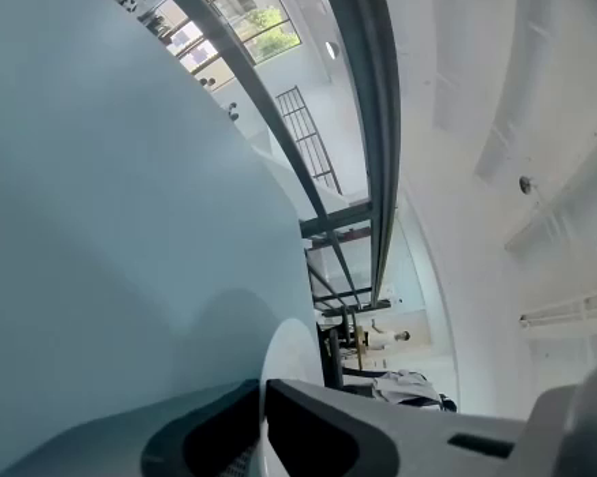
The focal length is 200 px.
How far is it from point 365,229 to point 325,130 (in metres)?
3.323

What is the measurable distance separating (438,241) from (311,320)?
4.057 m

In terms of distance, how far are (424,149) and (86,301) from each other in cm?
557.7

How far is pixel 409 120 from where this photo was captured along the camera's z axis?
4713 mm

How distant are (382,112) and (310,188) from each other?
0.916 feet

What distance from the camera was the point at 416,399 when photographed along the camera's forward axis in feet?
2.498

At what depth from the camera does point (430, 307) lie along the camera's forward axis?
4.386 metres

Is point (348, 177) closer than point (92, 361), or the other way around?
point (92, 361)

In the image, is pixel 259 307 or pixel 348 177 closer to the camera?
pixel 259 307

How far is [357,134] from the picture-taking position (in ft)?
17.493

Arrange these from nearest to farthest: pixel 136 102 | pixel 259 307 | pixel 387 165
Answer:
pixel 136 102
pixel 259 307
pixel 387 165

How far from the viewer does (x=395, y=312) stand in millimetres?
4797

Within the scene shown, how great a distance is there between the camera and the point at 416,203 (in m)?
3.938

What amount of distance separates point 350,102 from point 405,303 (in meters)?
5.723

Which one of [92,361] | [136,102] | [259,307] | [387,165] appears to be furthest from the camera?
[387,165]

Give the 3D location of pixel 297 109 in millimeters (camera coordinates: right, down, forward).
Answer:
(84, -4112, 6276)

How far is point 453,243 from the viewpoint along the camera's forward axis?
342.8 cm

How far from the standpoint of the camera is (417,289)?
4858 millimetres

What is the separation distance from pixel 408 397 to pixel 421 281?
4.738 metres

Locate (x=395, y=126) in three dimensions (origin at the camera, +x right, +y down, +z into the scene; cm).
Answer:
(21.6, -25.0, 43.0)

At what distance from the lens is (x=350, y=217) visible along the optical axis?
0.730m

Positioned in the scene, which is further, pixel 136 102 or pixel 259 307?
pixel 259 307

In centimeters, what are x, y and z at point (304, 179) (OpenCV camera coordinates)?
(1.9, -16.4, 57.6)
